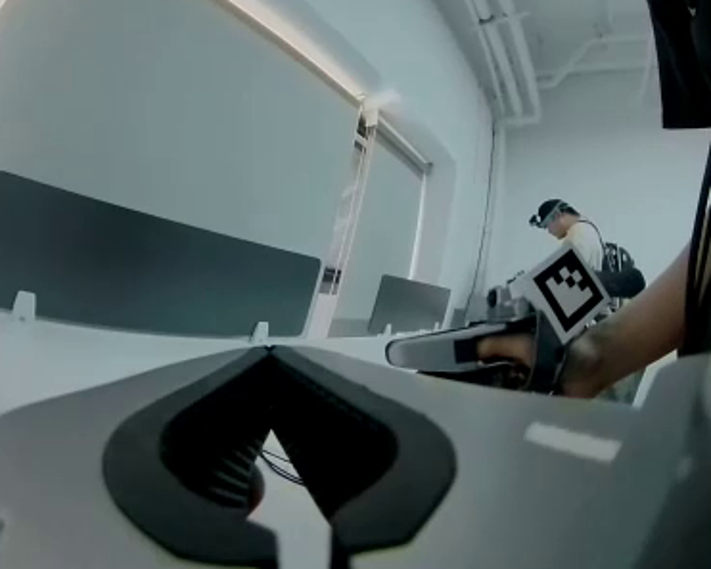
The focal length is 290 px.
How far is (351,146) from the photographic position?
1156 millimetres

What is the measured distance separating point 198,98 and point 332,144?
1.896ft

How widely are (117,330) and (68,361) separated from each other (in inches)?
6.20

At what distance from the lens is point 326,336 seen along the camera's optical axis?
4.561 ft

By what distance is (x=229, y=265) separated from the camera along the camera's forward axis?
61.8 cm

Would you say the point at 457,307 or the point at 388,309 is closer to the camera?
the point at 388,309

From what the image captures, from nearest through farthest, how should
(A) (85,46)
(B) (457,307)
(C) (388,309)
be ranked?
1. (A) (85,46)
2. (C) (388,309)
3. (B) (457,307)

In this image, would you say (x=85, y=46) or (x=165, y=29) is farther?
(x=165, y=29)

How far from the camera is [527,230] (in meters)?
2.70

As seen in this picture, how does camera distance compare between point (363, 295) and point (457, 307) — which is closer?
point (363, 295)

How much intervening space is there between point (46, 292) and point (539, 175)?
3489 mm

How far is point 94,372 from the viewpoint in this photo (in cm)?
32.9

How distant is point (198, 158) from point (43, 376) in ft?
2.05

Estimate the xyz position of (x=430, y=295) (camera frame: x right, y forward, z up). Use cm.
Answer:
(38.6, 156.4, -6.4)

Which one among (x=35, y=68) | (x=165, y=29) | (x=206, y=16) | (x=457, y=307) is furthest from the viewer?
(x=457, y=307)

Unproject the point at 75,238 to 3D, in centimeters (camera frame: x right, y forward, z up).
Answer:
(-47.5, 34.8, 5.3)

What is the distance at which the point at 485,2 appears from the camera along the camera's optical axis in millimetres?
1422

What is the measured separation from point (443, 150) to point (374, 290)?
947mm

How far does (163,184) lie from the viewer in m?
0.58

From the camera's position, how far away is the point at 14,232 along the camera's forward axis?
0.851 ft

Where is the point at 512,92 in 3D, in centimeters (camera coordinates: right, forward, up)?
(167.3, 242.9, 174.6)

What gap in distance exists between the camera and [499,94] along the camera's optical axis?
2502mm

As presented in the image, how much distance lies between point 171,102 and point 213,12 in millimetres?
337
